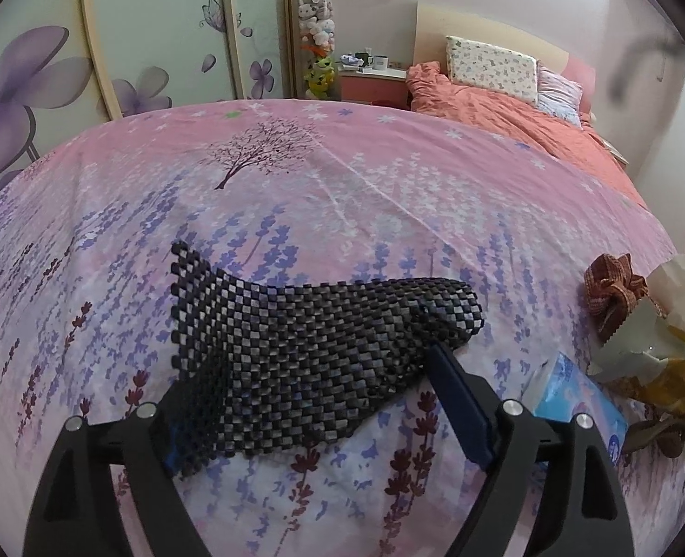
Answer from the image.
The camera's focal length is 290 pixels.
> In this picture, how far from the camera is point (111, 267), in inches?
5.7 inches
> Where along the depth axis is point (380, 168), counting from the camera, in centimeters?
21.3 centimeters
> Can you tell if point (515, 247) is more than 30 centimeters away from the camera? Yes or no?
no
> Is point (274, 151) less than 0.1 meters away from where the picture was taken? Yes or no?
no
